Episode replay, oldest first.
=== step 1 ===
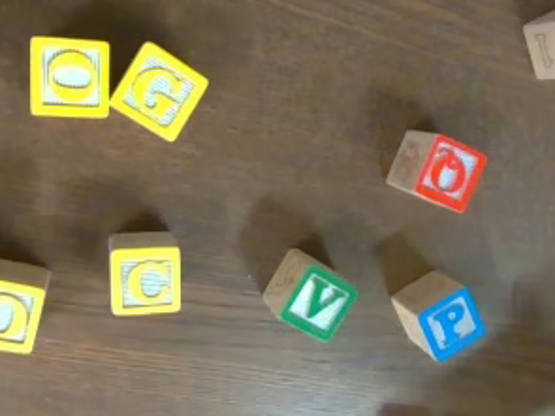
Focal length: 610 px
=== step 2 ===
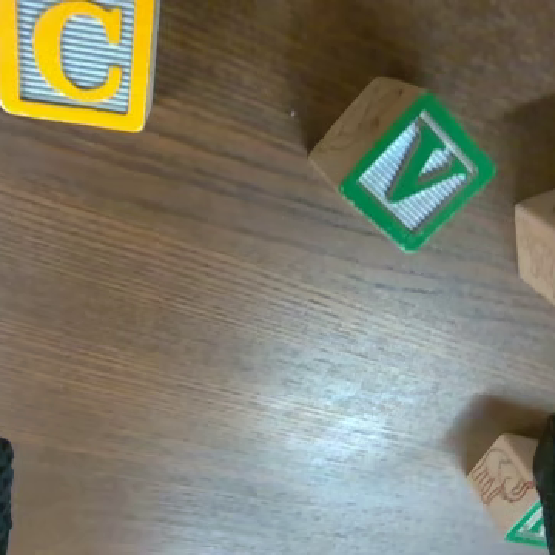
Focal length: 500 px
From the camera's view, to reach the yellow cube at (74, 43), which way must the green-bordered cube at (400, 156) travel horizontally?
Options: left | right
left
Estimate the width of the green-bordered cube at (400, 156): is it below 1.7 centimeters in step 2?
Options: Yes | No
No
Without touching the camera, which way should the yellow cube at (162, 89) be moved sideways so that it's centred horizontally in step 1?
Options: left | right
right
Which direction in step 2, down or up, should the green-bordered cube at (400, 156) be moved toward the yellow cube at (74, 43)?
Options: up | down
up
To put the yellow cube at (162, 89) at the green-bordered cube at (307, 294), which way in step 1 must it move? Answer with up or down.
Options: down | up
down
